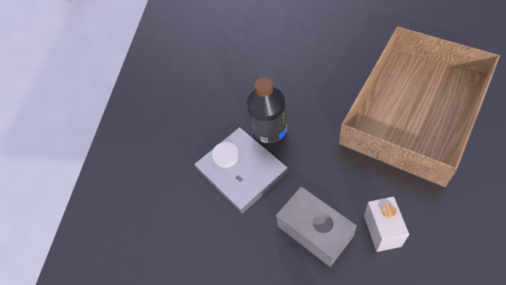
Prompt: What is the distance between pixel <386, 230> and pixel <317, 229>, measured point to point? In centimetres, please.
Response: Approximately 10 cm

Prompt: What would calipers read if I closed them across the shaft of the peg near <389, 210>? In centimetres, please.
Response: Approximately 2 cm

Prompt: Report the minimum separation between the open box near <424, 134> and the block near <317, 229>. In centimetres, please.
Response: Approximately 13 cm

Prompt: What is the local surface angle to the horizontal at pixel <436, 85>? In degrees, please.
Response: Approximately 0 deg

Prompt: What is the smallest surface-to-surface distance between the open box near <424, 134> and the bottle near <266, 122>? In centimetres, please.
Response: Approximately 10 cm

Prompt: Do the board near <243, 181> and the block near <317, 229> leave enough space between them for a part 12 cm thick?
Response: No

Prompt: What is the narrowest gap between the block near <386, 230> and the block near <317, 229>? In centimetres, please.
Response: Approximately 3 cm

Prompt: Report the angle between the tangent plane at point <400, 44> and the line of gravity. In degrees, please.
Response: Approximately 0 deg

